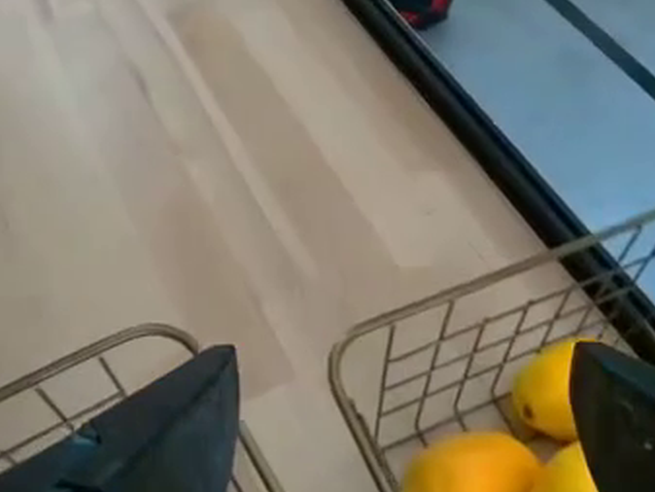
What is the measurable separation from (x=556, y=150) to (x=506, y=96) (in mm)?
218

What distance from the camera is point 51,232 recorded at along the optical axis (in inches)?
16.37

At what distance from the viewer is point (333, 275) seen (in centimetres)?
41.1

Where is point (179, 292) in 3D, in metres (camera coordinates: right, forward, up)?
(-0.092, 0.397, -0.029)

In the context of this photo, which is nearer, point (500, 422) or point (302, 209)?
point (500, 422)

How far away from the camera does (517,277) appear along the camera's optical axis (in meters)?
0.418

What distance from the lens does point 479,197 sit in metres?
0.453

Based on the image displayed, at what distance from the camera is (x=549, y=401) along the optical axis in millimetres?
325

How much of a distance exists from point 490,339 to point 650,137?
5.103 ft

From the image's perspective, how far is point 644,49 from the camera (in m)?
1.901

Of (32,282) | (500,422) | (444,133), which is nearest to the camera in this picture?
(500,422)

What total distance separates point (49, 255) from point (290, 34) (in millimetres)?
269

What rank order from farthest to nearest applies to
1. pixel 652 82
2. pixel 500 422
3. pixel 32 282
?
pixel 652 82 > pixel 32 282 > pixel 500 422

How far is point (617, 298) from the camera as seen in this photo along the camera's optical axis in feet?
1.306

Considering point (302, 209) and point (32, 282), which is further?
point (302, 209)

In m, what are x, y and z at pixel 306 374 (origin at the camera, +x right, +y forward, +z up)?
(-0.013, 0.372, -0.076)

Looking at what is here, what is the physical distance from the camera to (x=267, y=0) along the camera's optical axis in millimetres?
559

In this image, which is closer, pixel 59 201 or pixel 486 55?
pixel 59 201

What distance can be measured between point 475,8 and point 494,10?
0.060 m

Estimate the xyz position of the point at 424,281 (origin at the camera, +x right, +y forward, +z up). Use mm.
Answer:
(64, 413, -23)

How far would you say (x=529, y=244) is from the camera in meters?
0.434

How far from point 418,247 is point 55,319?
0.234 metres

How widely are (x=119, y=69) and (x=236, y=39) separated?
0.097 m
